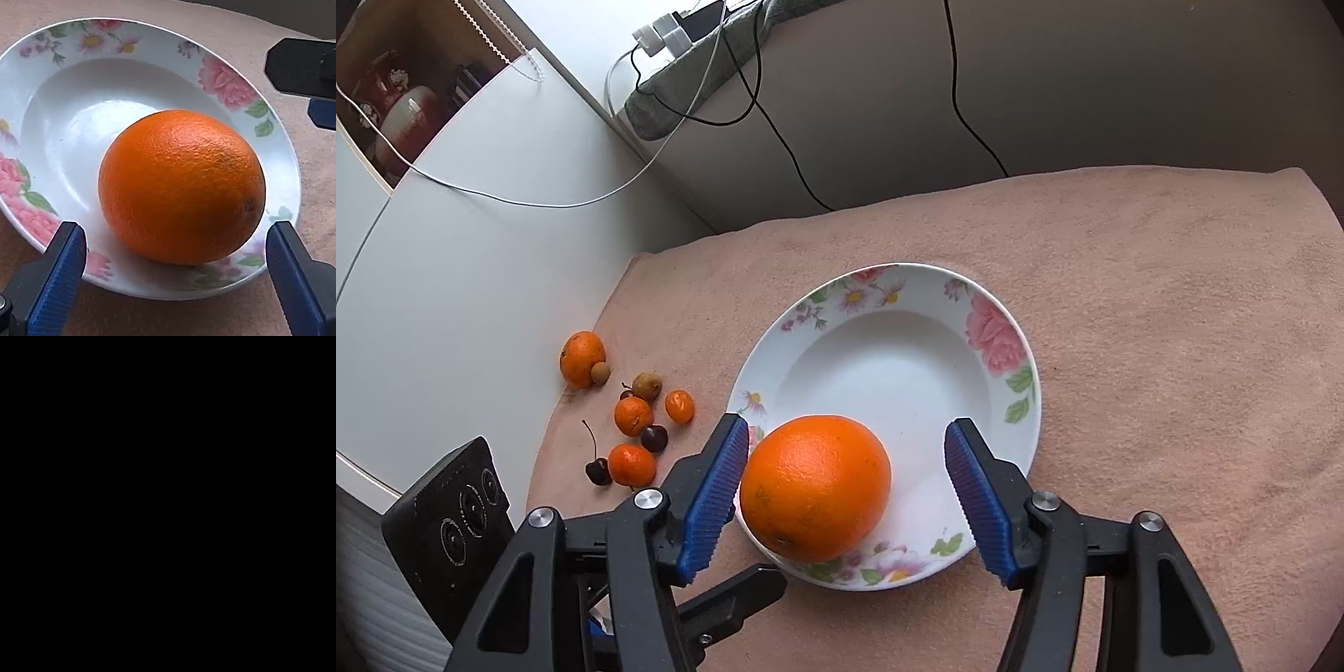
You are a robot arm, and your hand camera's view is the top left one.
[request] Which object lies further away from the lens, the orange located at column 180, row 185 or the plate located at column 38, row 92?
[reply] plate
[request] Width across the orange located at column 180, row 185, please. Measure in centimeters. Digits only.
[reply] 6.6
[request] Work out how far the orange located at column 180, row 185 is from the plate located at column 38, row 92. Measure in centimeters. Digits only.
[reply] 11.1
